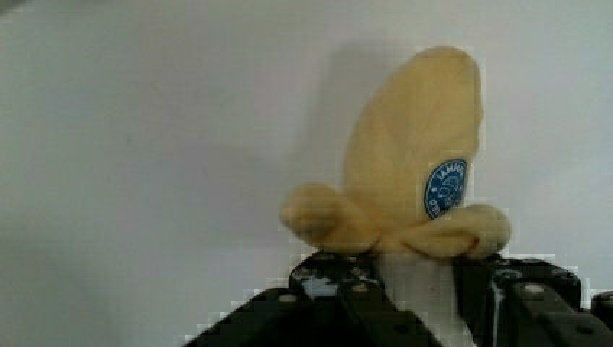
Operator: How far into the scene is the round blue sticker located at (x=444, y=188), counting from the camera? Report lengths in cm. Digits only.
Robot: 15.3
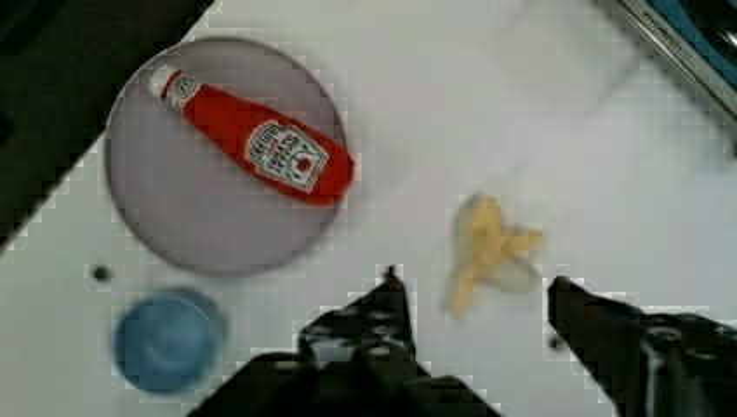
Operator: How far into the scene is the red ketchup bottle located at (x=261, y=148), counting from the camera? Report lengths in cm. Digits only.
Robot: 50.7
